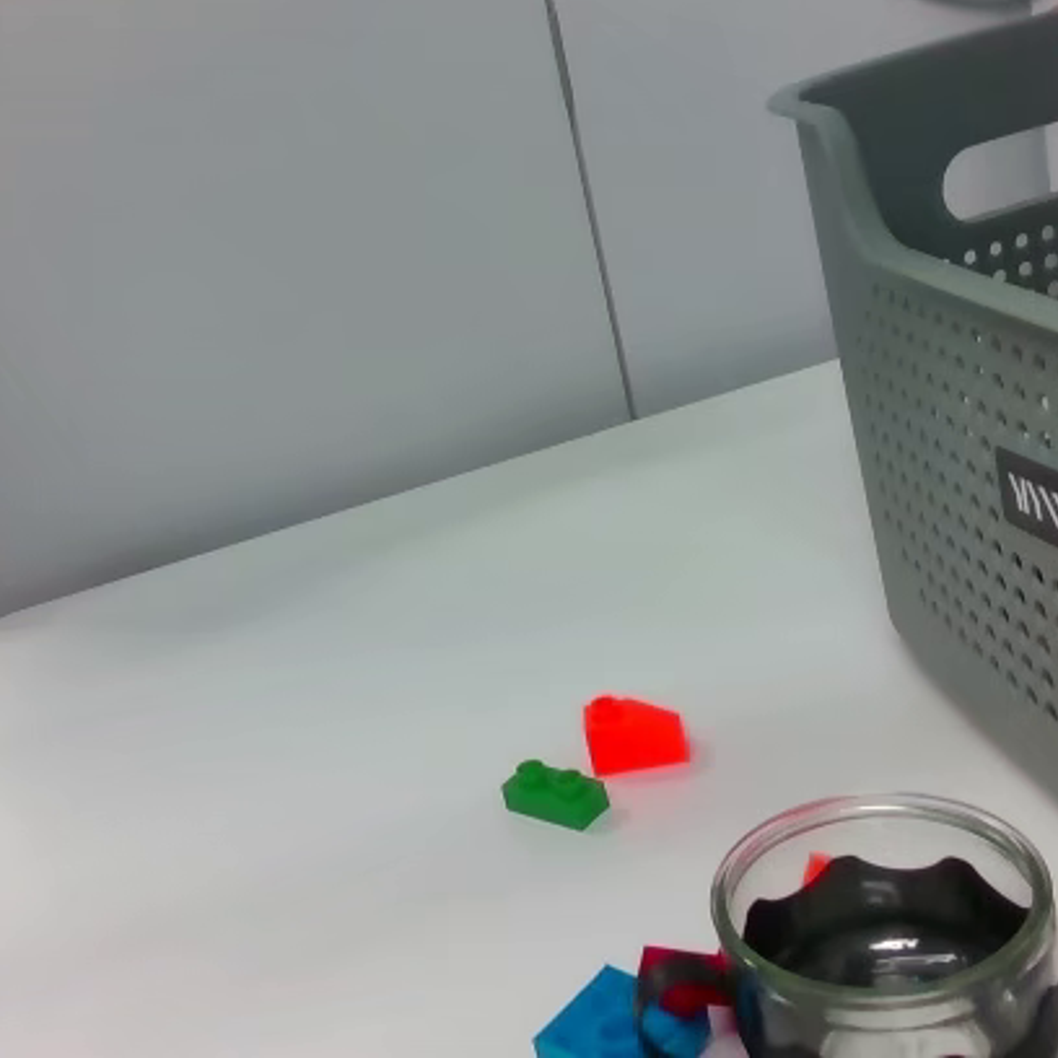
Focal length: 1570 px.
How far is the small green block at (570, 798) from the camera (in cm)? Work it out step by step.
Physical size ≈ 3.4 cm
Opposite edges: (507, 781), (605, 808)
Apparent size = √((605 − 507)² + (808 − 781)²) = 102 px
Distance = focal length × physical size / apparent size = 1570 × 3.4 / 102 = 52.3 cm
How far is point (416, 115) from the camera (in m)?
0.80
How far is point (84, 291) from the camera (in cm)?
78.5
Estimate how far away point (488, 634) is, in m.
0.65
